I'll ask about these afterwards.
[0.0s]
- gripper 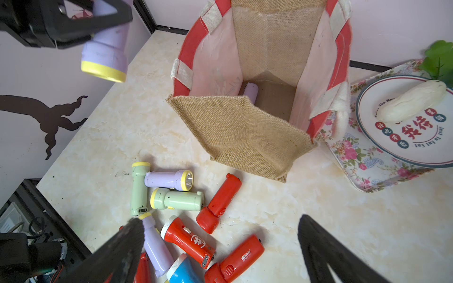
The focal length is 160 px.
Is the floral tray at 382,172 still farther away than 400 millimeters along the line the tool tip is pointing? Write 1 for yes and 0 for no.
0
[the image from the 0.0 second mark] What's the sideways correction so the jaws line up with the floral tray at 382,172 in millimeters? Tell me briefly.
330 millimeters right or so.
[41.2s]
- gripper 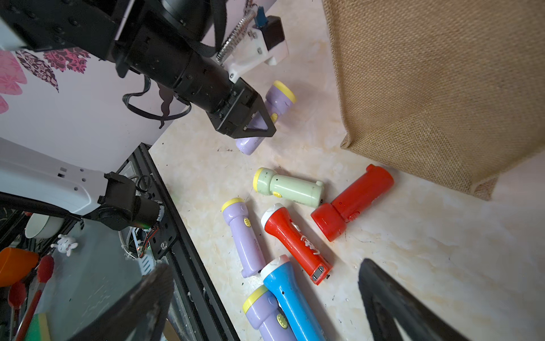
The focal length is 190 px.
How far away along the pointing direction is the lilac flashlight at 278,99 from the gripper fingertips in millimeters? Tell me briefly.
Approx. 244 millimeters.
